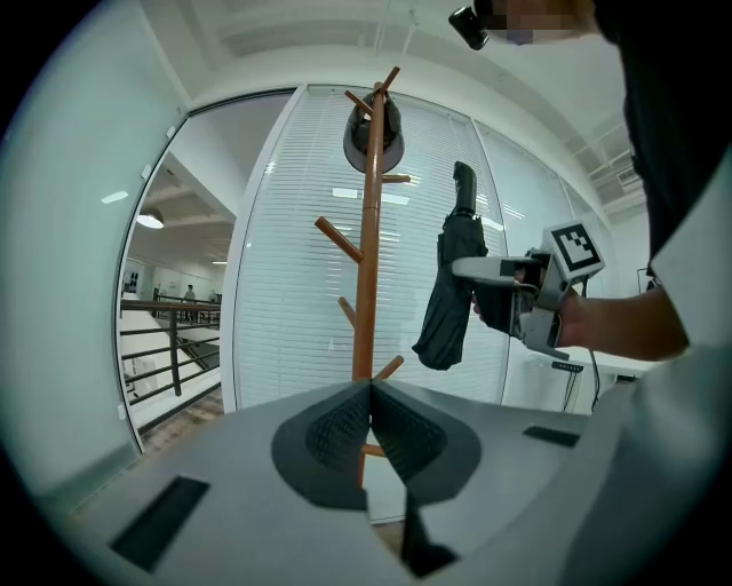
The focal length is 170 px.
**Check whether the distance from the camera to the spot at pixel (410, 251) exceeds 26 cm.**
yes

